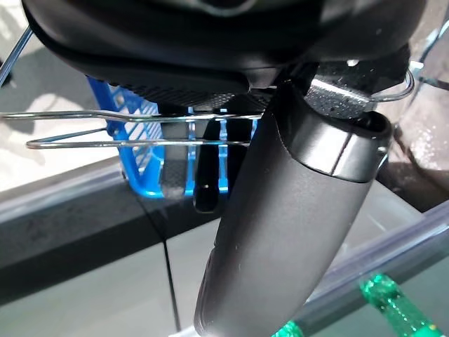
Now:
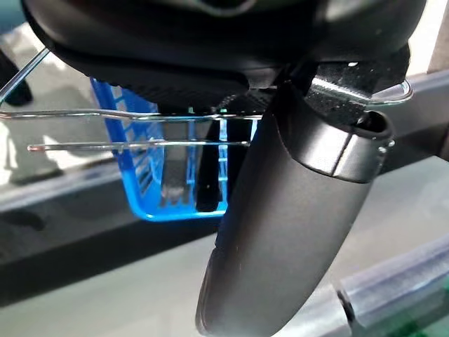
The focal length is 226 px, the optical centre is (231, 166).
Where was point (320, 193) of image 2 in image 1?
moved
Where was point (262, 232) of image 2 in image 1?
moved
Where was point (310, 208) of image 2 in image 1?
moved
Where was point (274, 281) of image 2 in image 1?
moved
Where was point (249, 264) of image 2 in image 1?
moved
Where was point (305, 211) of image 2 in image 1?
moved
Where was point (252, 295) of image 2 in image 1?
moved
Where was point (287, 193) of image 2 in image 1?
moved
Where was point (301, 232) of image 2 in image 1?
moved
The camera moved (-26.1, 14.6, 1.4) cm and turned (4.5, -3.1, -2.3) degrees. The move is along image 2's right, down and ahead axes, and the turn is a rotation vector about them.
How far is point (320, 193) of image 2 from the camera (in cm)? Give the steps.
Match in image 1: it moved, so can't triangulate
Depth ≈ 6.5 cm
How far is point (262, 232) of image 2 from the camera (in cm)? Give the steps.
Match in image 1: it moved, so can't triangulate
Depth ≈ 7.2 cm
